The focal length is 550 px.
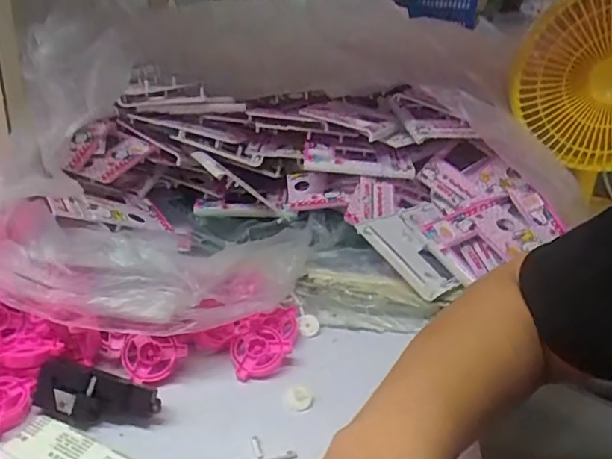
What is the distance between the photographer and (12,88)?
1.730ft

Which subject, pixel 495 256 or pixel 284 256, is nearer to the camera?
pixel 284 256

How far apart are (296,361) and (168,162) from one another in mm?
338

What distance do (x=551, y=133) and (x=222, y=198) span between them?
1.395ft

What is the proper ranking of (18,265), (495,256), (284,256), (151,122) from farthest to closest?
(151,122) → (495,256) → (284,256) → (18,265)

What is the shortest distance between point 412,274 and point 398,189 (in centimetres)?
15.0

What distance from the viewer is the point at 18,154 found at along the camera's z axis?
568mm

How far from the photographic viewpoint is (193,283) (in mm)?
484

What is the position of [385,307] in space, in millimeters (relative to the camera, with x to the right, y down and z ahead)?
(83, 81, 583)

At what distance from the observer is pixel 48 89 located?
555 mm

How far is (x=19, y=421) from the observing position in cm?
41.9

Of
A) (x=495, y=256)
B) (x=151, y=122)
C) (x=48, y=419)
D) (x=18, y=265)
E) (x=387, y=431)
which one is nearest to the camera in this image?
(x=387, y=431)

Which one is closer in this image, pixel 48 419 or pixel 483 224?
pixel 48 419

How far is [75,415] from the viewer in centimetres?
42.3

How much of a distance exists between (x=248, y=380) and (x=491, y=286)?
221 millimetres

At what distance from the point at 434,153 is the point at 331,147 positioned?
0.143m

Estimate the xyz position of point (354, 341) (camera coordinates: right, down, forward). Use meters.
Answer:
(0.048, 0.110, 0.547)

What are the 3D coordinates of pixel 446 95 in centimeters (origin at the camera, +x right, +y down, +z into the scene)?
(16.6, -15.8, 66.6)

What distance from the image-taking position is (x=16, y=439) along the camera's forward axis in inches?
16.09

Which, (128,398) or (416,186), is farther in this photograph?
(416,186)

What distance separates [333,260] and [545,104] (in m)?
0.314

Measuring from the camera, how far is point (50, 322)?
1.512ft

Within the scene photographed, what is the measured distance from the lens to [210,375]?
0.489 metres
